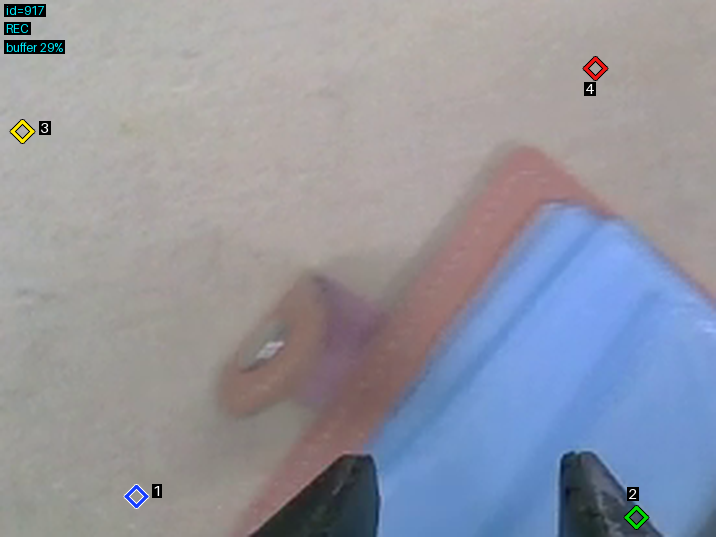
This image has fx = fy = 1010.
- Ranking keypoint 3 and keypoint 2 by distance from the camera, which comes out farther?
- Keypoint 3, by depth.
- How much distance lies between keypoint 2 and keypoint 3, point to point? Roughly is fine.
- About 0.13 meters, straight-line.
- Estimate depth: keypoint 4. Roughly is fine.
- It's roughly 0.19 meters from the lens.
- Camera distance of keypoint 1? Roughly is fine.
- It's about 0.19 meters away.
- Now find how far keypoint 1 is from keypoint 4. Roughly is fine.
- Somewhere around 0.12 meters.
